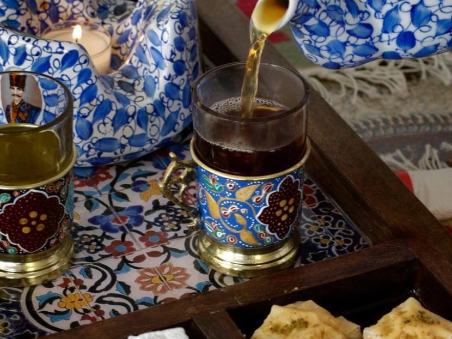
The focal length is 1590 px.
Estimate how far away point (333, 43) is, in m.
0.79
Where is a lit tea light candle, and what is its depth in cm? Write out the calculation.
Location: (86, 41)
Opposite edges: (50, 28), (110, 55)
Size in pixels = √((110 - 50)² + (55 - 28)²) = 66 px
Physical size ≈ 3.8 cm
Distance from the camera = focal length · physical size / size in pixels = 1590 · 3.8 / 66 = 91.5 cm
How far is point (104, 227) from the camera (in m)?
0.82
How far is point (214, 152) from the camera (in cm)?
75.6
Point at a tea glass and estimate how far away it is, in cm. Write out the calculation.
Location: (245, 169)
Opposite edges: (242, 276), (244, 64)
Size in pixels = √((244 - 242)² + (276 - 64)²) = 212 px
Physical size ≈ 10.3 cm
Distance from the camera = focal length · physical size / size in pixels = 1590 · 10.3 / 212 = 77.3 cm
